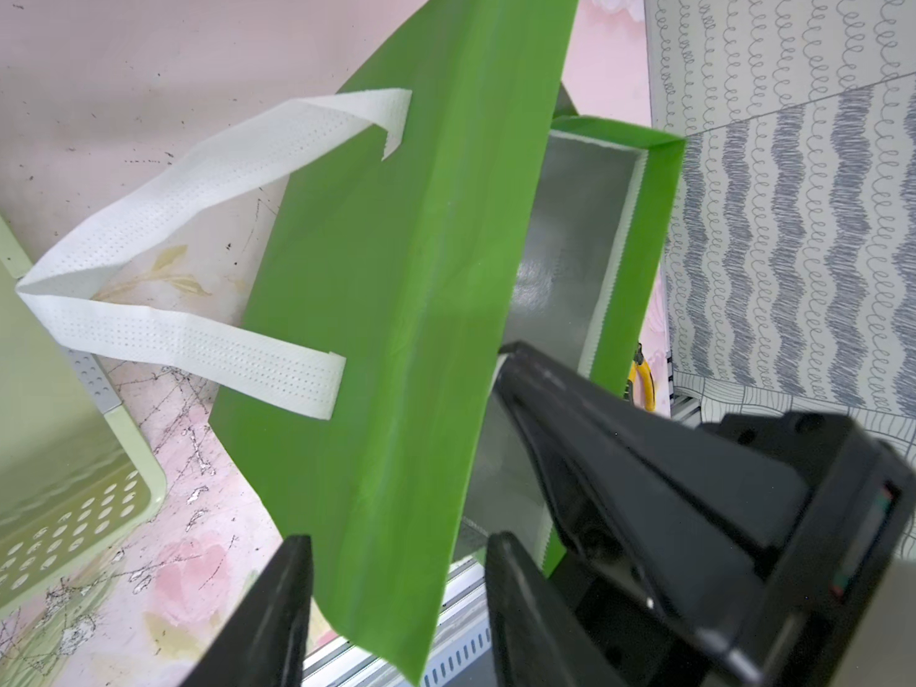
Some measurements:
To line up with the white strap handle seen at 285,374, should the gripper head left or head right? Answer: left
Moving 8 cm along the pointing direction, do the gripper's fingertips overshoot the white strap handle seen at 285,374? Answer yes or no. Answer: yes
